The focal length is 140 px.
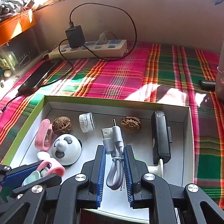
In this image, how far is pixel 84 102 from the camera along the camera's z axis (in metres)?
0.22

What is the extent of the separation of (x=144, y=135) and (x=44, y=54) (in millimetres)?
548

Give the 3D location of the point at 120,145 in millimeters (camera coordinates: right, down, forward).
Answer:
(8, 29, 120)

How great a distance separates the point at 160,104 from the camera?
18.2 cm

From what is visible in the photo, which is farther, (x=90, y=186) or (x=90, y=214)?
(x=90, y=214)

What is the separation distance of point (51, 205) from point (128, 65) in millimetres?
323

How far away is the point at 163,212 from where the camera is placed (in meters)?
0.05

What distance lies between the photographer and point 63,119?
204mm

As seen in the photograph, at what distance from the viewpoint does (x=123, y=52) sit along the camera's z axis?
1.224ft

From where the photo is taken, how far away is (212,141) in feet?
0.55

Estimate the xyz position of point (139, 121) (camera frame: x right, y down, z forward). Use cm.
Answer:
(3.6, 1.3, 18.7)

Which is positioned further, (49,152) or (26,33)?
(26,33)

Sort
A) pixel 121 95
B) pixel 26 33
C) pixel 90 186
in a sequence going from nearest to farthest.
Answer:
pixel 90 186 < pixel 121 95 < pixel 26 33

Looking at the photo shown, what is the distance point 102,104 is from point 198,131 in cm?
15.2

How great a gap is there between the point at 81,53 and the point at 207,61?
14.40 inches

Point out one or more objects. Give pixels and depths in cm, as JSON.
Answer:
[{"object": "white tray", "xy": [189, 134], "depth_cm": 15.8}]

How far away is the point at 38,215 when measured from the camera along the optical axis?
0.05 m

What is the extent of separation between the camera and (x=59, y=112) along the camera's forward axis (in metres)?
0.25
